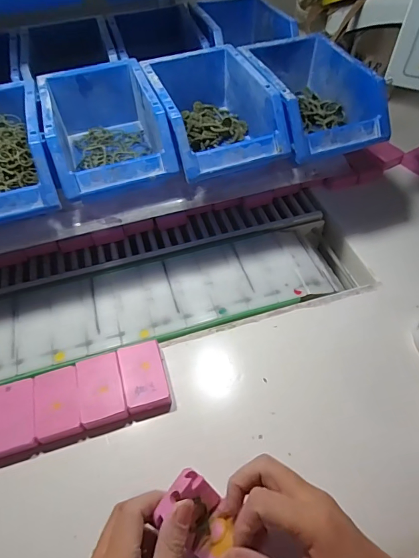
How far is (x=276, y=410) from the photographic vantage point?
390mm

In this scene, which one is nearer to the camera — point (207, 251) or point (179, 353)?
point (179, 353)

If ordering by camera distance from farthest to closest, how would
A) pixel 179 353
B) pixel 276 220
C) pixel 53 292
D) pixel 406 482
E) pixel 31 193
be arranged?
pixel 276 220
pixel 53 292
pixel 179 353
pixel 31 193
pixel 406 482

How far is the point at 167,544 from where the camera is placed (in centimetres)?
26.2

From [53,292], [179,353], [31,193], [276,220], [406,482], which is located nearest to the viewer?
[406,482]

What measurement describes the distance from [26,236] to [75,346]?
0.131m

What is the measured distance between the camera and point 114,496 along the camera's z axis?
0.361m

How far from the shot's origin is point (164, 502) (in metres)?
0.282

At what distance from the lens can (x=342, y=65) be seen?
1.554ft

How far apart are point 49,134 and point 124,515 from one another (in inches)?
13.52

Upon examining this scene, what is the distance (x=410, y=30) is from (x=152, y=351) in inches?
17.26

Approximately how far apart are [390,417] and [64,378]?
0.334 metres

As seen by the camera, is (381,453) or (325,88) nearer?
(381,453)

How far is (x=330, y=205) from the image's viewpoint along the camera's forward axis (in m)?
0.595

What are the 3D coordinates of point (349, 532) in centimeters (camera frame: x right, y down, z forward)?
(9.3, 16.8, 25.4)

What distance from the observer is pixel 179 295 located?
0.473m

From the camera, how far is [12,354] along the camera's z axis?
1.414ft

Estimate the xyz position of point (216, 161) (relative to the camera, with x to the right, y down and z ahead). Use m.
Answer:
(0.008, -0.127, 0.413)

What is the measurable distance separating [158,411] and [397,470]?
234 millimetres

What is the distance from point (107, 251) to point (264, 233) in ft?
0.725

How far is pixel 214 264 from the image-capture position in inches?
19.82

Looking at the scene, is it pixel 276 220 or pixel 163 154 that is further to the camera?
pixel 276 220

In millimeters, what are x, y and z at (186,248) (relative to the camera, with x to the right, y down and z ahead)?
(-32, -42, 529)
